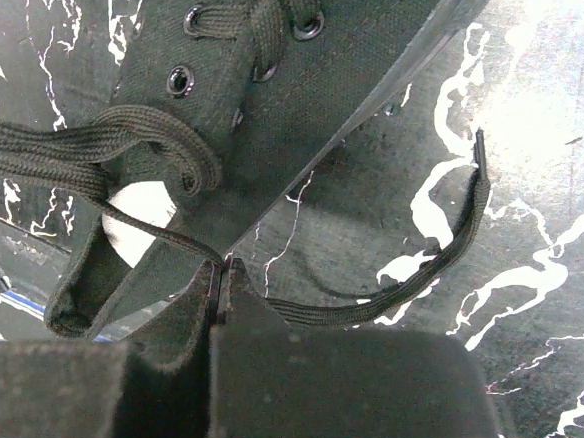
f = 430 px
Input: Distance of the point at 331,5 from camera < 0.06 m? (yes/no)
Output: no
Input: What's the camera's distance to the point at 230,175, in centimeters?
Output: 13.5 cm
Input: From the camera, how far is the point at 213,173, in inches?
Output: 4.7 in
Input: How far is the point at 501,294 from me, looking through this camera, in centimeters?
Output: 18.8 cm
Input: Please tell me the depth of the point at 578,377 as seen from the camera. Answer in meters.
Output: 0.199 m
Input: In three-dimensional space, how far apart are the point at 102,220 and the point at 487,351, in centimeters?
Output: 17.4 cm
